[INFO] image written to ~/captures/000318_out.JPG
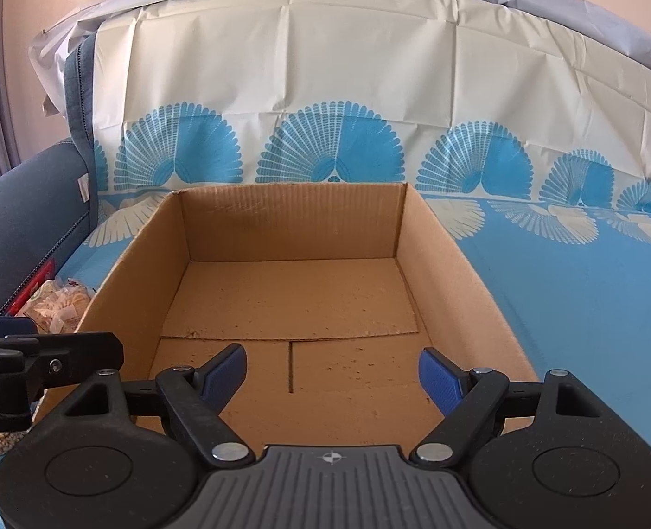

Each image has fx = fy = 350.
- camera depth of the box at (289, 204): 391 millimetres
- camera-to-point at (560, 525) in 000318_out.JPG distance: 31 millimetres
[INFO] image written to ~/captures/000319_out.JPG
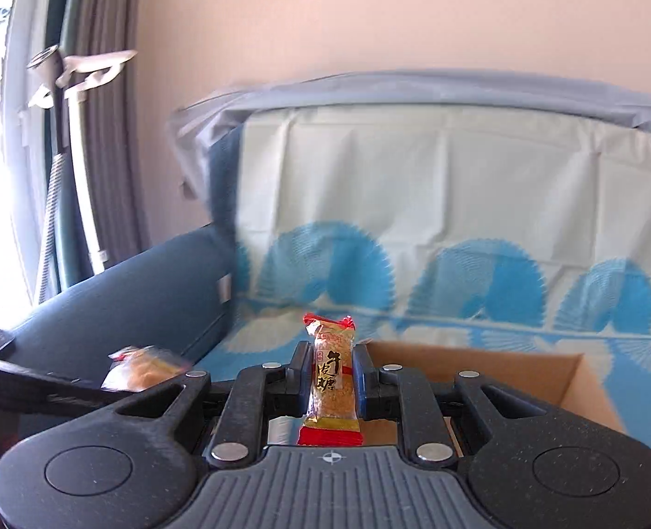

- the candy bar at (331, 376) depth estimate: 122 millimetres
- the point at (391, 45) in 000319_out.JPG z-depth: 677 millimetres
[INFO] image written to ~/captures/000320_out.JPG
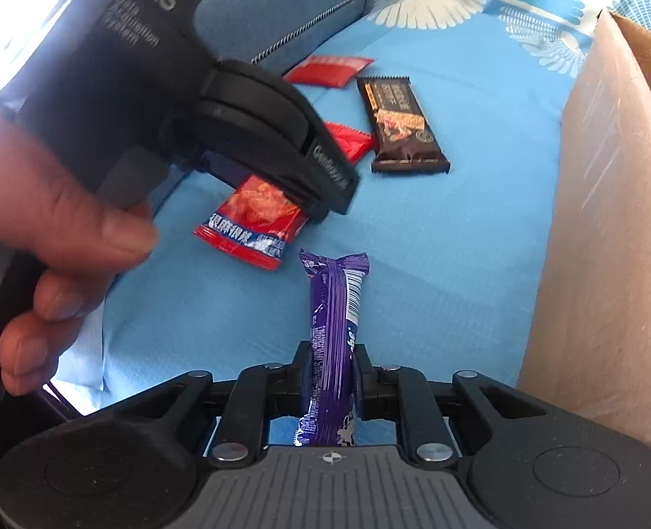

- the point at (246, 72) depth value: 84 millimetres
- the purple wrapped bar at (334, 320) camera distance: 131 millimetres
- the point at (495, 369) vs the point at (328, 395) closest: The point at (328, 395)
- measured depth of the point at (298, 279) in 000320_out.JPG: 205 millimetres
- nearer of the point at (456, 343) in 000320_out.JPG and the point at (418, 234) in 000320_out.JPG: The point at (456, 343) in 000320_out.JPG
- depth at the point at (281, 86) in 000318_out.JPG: 561 millimetres
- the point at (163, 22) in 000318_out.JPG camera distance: 493 millimetres
